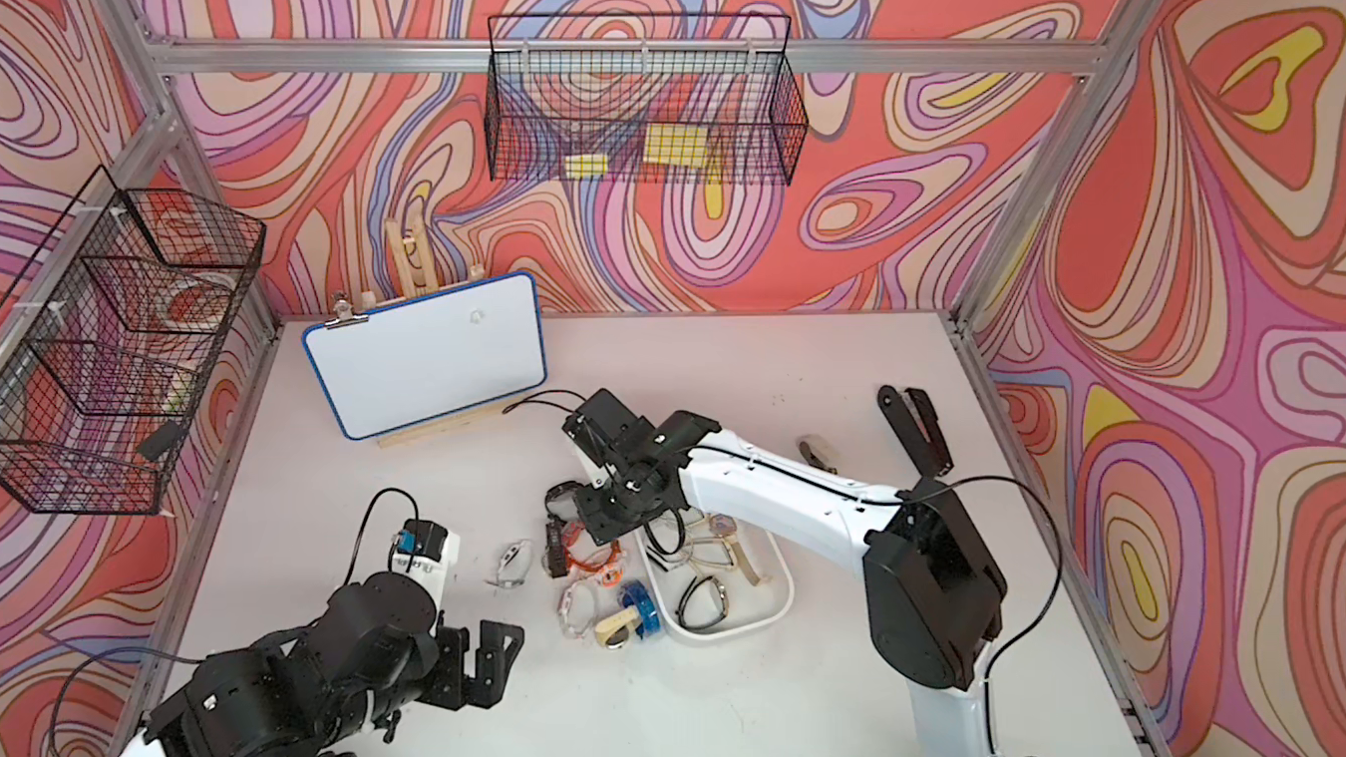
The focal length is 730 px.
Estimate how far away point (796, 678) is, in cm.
85.8
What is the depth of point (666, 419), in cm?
69.0
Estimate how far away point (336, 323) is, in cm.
88.6
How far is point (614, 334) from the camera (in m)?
1.259
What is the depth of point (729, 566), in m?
0.923
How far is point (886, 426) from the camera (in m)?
1.090
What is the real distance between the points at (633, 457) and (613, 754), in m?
0.387
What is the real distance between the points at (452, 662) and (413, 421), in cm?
50.5
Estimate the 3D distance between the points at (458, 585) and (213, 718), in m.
0.480
